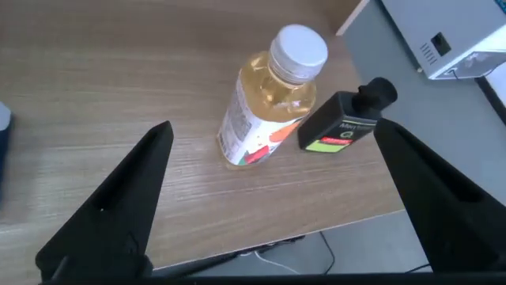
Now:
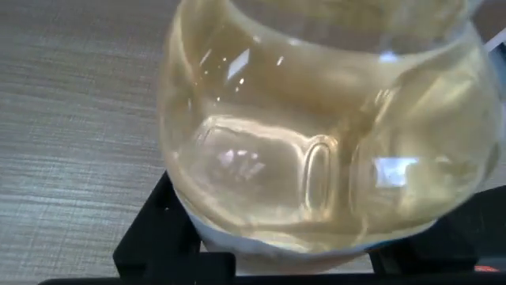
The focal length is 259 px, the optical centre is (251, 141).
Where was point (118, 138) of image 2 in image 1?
[139, 109]
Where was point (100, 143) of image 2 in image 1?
[130, 113]
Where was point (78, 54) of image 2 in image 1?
[95, 60]
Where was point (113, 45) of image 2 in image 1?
[115, 52]
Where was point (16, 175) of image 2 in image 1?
[90, 135]
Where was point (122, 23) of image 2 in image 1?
[115, 35]
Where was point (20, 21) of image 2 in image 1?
[48, 42]
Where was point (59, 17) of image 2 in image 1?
[72, 35]
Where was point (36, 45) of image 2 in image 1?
[66, 57]
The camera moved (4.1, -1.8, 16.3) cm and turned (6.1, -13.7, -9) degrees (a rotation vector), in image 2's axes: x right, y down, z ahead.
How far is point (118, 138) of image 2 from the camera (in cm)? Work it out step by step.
In image 1: (139, 109)
Lens distortion: small
With the camera's turn undone = (139, 109) rotated by (-6.1, 13.7, 9) degrees = (211, 127)
Parallax in x = 211 - 118 = 93 px
Pixels from centre = 211 - 251 = -40 px
Depth = (focal length × move right - pixels from centre × move ahead) / parallax = (259 × 4.1 - (-40) × 16.3) / 93 = (1061.9 - (-652)) / 93 = 1713.9 / 93 = 18.4 cm
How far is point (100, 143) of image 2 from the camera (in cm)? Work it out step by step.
In image 1: (130, 113)
Lens distortion: small
With the camera's turn undone = (130, 113) rotated by (-6.1, 13.7, 9) degrees = (203, 129)
Parallax in x = 203 - 100 = 103 px
Pixels from centre = 203 - 251 = -48 px
Depth = (focal length × move right - pixels from centre × move ahead) / parallax = (259 × 4.1 - (-48) × 16.3) / 103 = (1061.9 - (-782.4)) / 103 = 1844.3 / 103 = 17.9 cm
